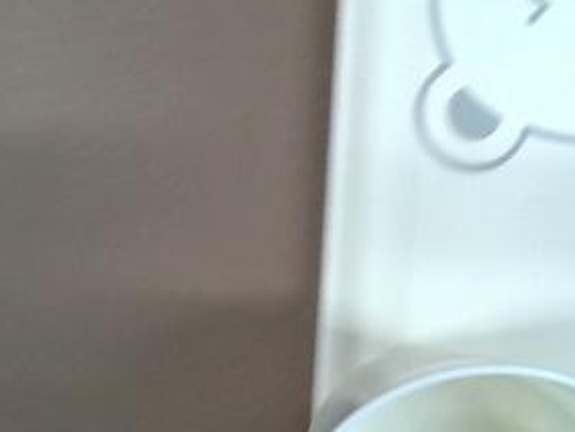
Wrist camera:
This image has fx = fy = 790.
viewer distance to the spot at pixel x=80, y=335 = 232 millimeters
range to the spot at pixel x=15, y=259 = 231 millimeters
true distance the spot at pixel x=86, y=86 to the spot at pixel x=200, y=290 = 65 millimeters
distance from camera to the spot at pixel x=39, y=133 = 228 millimeters
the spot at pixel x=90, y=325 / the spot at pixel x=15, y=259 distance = 28 millimeters
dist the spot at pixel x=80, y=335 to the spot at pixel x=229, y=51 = 92 millimeters
